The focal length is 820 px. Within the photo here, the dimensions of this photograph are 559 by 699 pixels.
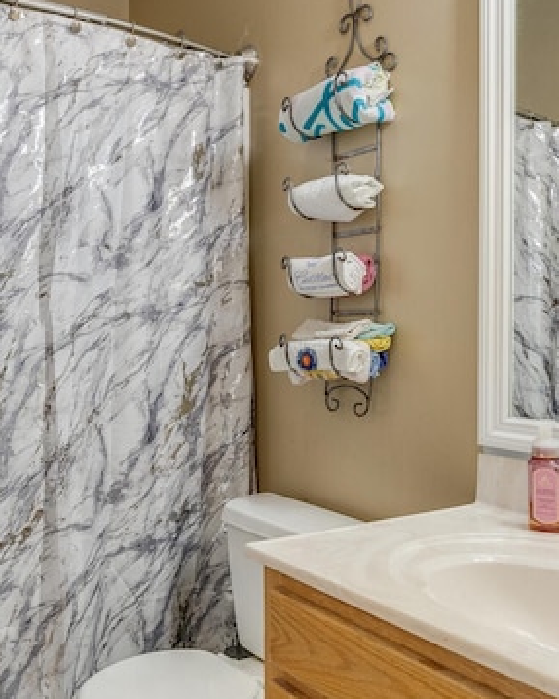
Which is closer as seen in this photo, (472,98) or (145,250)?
(472,98)

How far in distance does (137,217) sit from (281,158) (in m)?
0.41

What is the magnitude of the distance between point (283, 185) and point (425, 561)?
115cm

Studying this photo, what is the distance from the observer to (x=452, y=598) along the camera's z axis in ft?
4.19

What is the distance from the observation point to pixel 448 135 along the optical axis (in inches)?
66.2

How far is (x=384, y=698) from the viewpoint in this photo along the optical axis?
1.12m

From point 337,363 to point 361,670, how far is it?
74 cm

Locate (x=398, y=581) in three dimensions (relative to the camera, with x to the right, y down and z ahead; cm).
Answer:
(16, 32, 118)

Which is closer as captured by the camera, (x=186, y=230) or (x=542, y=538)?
(x=542, y=538)

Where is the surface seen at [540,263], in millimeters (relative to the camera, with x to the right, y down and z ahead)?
(458, -154, 1530)

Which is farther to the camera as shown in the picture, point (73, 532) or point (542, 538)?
point (73, 532)

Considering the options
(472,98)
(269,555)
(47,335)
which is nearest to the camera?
(269,555)

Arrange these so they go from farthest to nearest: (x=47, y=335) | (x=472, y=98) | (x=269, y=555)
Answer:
1. (x=47, y=335)
2. (x=472, y=98)
3. (x=269, y=555)

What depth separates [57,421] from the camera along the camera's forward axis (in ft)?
6.33

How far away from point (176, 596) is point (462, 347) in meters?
1.04

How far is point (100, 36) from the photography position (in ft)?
6.53

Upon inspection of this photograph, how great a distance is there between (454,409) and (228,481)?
76cm

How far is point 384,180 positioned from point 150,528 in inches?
40.9

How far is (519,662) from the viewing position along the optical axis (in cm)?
92

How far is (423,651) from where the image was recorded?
1.07 metres

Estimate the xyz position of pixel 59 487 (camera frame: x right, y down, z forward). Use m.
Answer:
(-0.53, 0.33, 1.95)

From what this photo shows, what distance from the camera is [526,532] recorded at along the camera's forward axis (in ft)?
4.71

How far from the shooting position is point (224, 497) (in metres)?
2.22
